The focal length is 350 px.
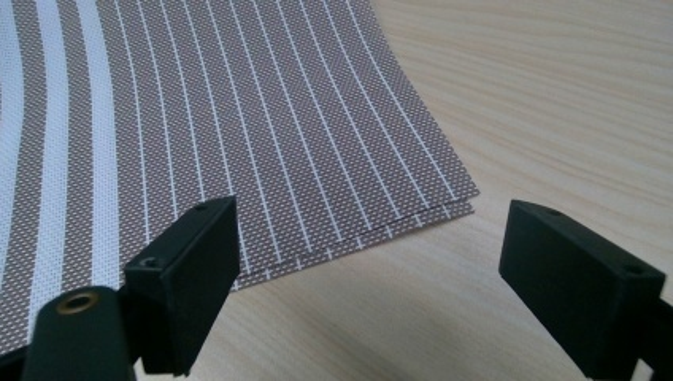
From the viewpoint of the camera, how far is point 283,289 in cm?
13.5

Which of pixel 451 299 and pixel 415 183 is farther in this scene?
pixel 415 183

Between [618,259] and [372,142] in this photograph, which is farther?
[372,142]

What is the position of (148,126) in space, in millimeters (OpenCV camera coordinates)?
(-97, -33, 178)

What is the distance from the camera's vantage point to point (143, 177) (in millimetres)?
163

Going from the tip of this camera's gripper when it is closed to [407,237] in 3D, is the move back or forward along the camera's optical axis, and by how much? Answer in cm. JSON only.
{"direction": "forward", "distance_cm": 3.0}

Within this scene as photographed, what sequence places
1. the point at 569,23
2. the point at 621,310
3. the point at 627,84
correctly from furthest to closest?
1. the point at 569,23
2. the point at 627,84
3. the point at 621,310

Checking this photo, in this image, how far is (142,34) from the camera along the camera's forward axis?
21.2 centimetres

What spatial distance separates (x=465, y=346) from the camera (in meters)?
0.122

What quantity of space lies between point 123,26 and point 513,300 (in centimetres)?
26.3

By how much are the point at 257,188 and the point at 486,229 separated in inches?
3.95

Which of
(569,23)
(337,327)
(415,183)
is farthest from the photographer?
(569,23)

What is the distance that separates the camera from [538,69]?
184 mm

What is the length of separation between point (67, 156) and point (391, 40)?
183mm

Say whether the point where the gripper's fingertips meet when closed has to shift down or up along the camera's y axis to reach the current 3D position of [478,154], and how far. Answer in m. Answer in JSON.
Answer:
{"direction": "up", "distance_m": 0.023}

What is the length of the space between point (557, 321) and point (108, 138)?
200mm

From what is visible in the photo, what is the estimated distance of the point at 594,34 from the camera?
0.195 m

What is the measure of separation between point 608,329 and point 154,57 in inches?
9.17

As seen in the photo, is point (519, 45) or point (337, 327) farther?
point (519, 45)

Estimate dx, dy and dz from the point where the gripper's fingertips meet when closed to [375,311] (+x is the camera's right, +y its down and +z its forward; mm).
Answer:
(6, 39, 17)

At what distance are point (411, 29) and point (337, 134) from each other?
8.8cm

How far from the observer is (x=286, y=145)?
0.167m

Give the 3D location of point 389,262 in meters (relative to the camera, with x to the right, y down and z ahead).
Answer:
(0.021, 0.029, 0.138)

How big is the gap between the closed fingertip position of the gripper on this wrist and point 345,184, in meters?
0.044

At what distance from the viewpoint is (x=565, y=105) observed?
171mm

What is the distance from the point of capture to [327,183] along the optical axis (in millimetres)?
156

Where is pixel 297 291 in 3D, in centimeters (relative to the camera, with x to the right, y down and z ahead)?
(-1.5, 3.9, 13.5)
